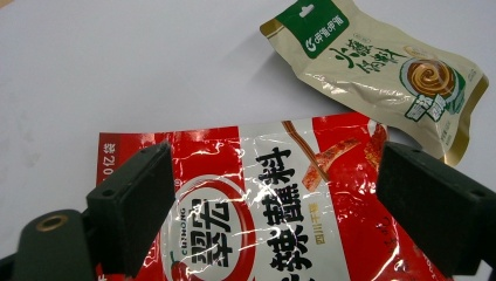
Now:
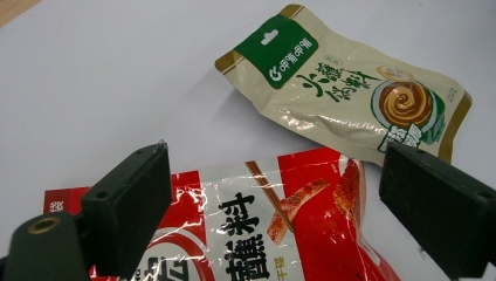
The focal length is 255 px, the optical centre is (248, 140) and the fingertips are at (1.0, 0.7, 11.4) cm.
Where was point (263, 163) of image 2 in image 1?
[298, 123]
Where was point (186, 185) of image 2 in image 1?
[226, 139]
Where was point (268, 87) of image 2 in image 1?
[305, 56]
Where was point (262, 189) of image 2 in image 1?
[298, 144]
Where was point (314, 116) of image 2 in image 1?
[347, 83]
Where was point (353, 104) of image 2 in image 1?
[383, 75]
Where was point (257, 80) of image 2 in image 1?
[296, 48]
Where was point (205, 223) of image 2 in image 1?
[243, 172]
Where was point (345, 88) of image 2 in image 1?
[374, 62]
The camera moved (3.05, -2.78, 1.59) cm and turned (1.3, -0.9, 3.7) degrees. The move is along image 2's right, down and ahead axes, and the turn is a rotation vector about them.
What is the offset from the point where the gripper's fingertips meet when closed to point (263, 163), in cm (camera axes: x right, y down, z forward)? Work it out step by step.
Match in image 1: (298, 123)
Lens distortion: small
With the camera's turn undone = (298, 123) rotated by (-1.3, 0.9, -3.7) degrees = (301, 125)
Shift in x = 301 - 263 = 38 px
Pixels from centre = 301 - 248 = 53 px
Depth = (focal length * move right - pixels from centre * move ahead) / shift = (255 * 3.05 - 53 * 1.59) / 38 = (777.75 - 84.27) / 38 = 693.48 / 38 = 18.2 cm
Right of the camera = (x - centre x) * depth / focal length = (263 - 248) * 18.2 / 255 = 1.1 cm
Down from the camera = (y - centre y) * depth / focal length = (163 - 140) * 18.2 / 255 = 1.6 cm
Offset = (right, down, depth) - fingertips = (1.1, 1.6, 18.2) - (1.0, 0.7, 11.4) = (0.1, 0.9, 6.8) cm
Is that point where the fingertips would close? no
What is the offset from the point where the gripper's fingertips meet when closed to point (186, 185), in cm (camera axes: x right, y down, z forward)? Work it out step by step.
Match in image 1: (226, 139)
Lens distortion: small
With the camera's turn undone = (226, 139) rotated by (-1.3, 0.9, -3.7) degrees = (230, 146)
Shift in x = 230 - 186 = 44 px
Pixels from centre = 230 - 248 = -18 px
Depth = (focal length * move right - pixels from centre * move ahead) / shift = (255 * 3.05 - (-18) * 1.59) / 44 = (777.75 - (-28.62)) / 44 = 806.37 / 44 = 18.3 cm
Right of the camera = (x - centre x) * depth / focal length = (186 - 248) * 18.3 / 255 = -4.4 cm
Down from the camera = (y - centre y) * depth / focal length = (185 - 140) * 18.3 / 255 = 3.2 cm
Offset = (right, down, depth) - fingertips = (-4.4, 3.2, 18.3) - (1.0, 0.7, 11.4) = (-5.4, 2.5, 6.9) cm
Is that point where the fingertips would close? no
